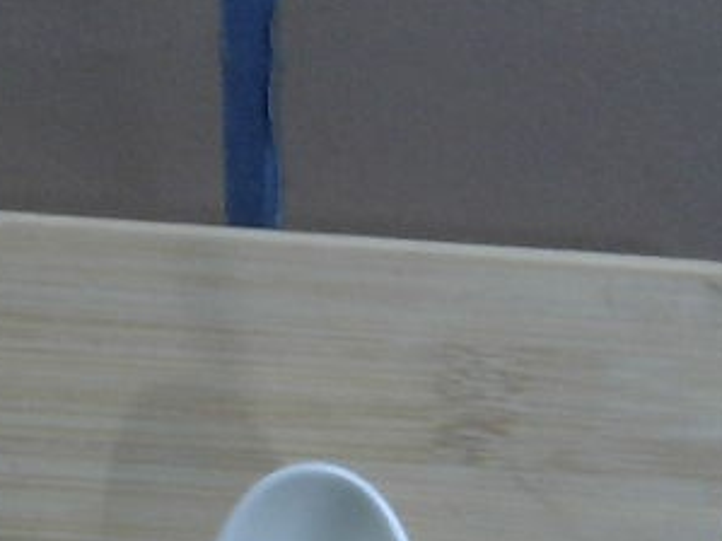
The depth at the point at <527, 278> is 0.178 metres.
The distance between the lens and the point at <351, 522> is 0.153 metres.
Of the point at <614, 121> and the point at <370, 435>, nearest the camera position is the point at <370, 435>.
From the look of it, the point at <609, 235> is 0.197 metres from the camera.
The point at <573, 428> appears at a camera distance of 0.176 metres.
The point at <35, 76> appears at a camera distance of 0.188 metres.
